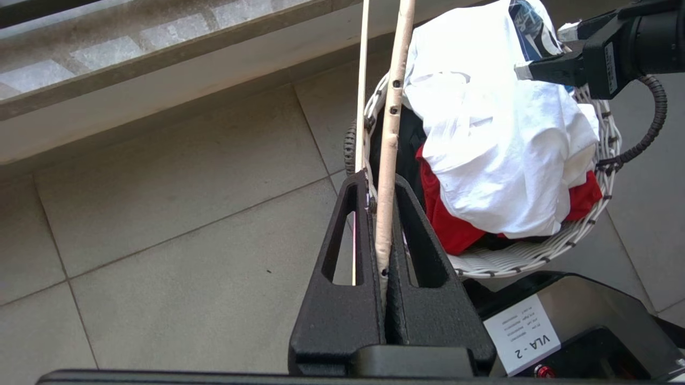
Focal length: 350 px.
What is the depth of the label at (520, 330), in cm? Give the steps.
Physical span ≈ 9.3 cm
Edge pixels: (509, 308), (535, 361)
Span in pixels = sqrt((535 - 509)^2 + (361 - 308)^2) = 59 px
Depth = focal length * physical span / span in pixels = 350 * 9.3 / 59 = 55.2 cm
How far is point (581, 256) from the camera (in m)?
0.818
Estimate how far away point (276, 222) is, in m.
0.771
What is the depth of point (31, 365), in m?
0.697
